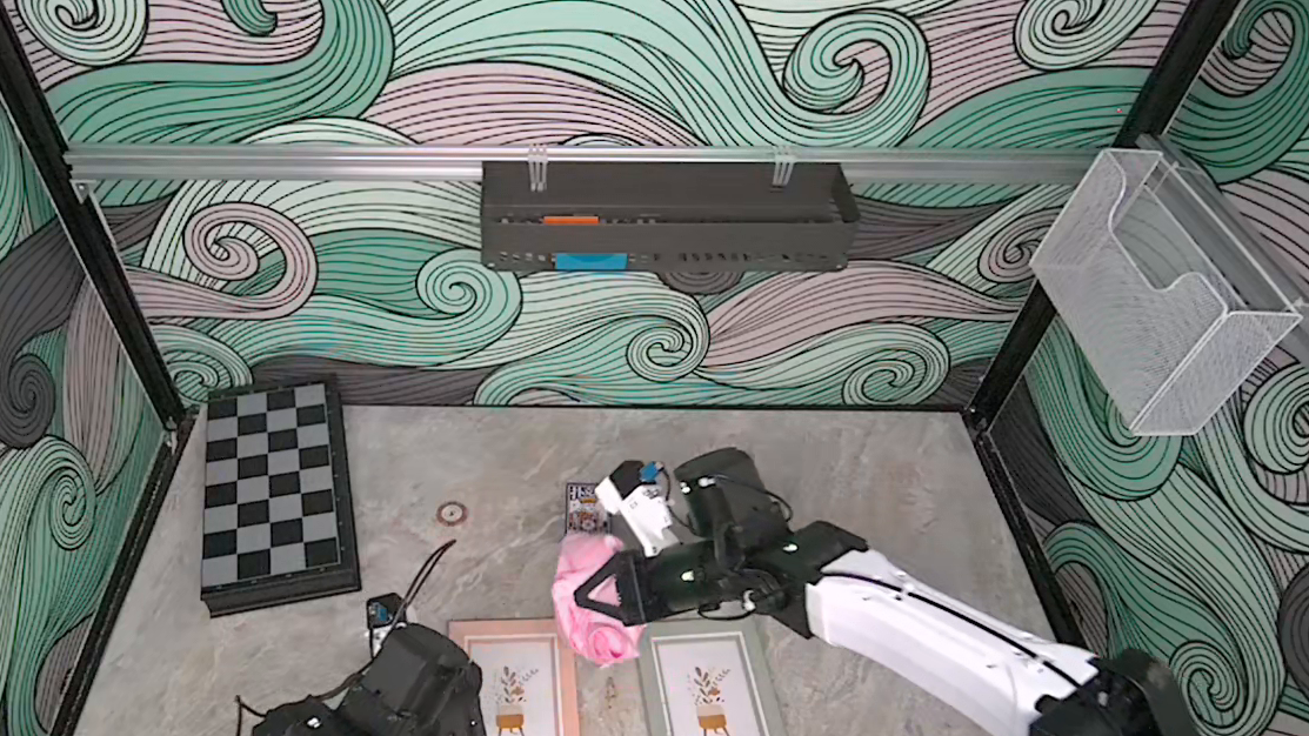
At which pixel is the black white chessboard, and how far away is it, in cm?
(278, 515), 107.0 cm
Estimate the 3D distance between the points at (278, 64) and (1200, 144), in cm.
95.9
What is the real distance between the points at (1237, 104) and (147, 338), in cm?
127.0
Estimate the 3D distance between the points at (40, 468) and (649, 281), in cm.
77.3
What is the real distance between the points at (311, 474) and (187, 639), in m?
0.254
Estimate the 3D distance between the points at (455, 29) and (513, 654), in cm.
67.2
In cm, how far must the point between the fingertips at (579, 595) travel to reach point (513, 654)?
17.7
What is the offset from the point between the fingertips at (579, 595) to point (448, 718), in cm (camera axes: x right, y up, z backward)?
-11.8, -9.4, 10.0
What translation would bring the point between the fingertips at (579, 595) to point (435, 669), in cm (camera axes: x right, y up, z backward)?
-11.7, -2.8, 20.3
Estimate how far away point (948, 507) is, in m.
1.138
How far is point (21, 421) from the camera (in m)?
0.927
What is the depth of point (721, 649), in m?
0.968
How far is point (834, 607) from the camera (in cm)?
59.8
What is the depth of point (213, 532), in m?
1.056
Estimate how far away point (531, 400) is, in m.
1.263
